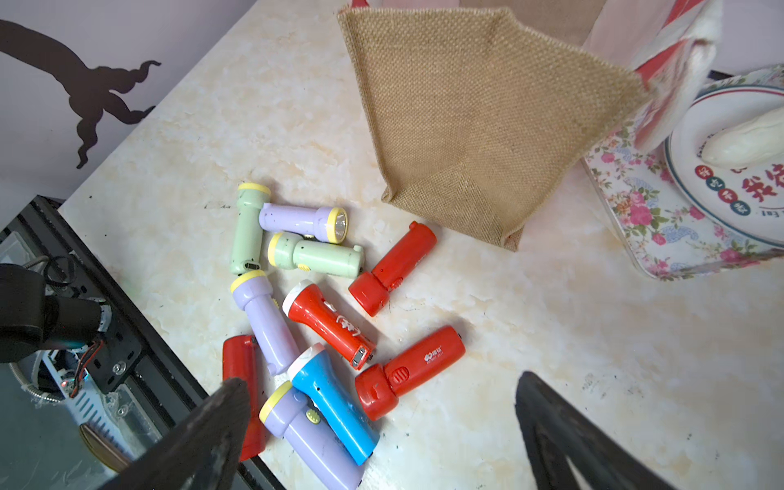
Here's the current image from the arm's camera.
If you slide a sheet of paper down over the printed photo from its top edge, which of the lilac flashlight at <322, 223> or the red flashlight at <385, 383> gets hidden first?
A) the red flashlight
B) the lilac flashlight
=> B
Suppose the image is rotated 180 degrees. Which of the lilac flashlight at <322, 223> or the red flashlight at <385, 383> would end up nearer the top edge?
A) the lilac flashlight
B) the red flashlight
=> B
